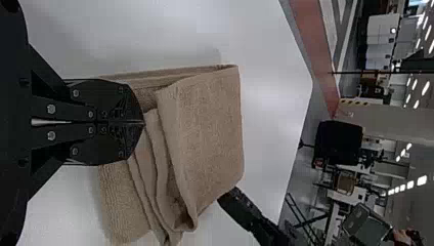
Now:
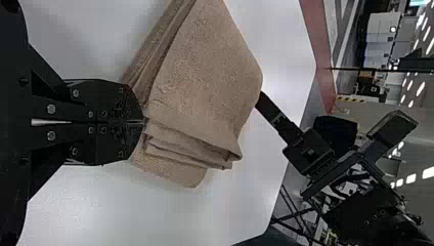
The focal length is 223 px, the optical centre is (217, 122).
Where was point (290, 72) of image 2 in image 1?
[284, 95]
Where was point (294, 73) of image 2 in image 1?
[289, 95]
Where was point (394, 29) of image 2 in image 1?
[394, 30]
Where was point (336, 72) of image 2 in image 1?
[338, 76]
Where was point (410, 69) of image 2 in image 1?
[413, 70]
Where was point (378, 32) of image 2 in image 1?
[378, 34]
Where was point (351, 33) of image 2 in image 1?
[351, 37]
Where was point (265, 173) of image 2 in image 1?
[264, 199]
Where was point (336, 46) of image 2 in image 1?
[336, 50]
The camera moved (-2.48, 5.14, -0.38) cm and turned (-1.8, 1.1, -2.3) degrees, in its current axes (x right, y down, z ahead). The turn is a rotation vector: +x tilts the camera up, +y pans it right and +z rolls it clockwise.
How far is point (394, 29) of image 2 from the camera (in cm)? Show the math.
In image 1: (394, 30)
Lens distortion: small
Without the rotation = (394, 30) rotated by (1.8, -1.1, 2.3) degrees = (393, 30)
Disparity in x = 393 − 394 = -1 px, too small to triangulate
Estimated depth ≈ 646.8 cm
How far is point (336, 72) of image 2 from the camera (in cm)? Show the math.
In image 1: (338, 76)
Lens distortion: small
Without the rotation = (338, 76) rotated by (1.8, -1.1, 2.3) degrees = (335, 74)
Disparity in y = 74 − 72 = 2 px, too small to triangulate
Estimated depth ≈ 528.2 cm
